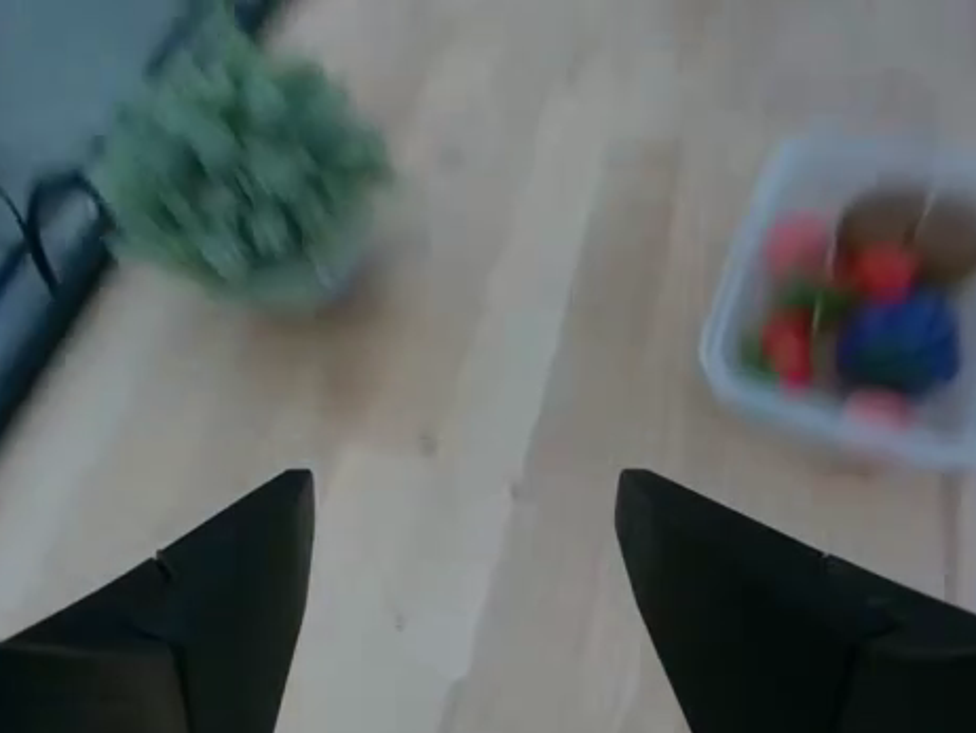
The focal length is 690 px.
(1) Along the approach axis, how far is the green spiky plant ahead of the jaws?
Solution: Still 23.3 centimeters.
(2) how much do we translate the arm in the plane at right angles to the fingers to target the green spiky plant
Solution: It needs 8.8 centimeters to the left and 4.3 centimeters up.
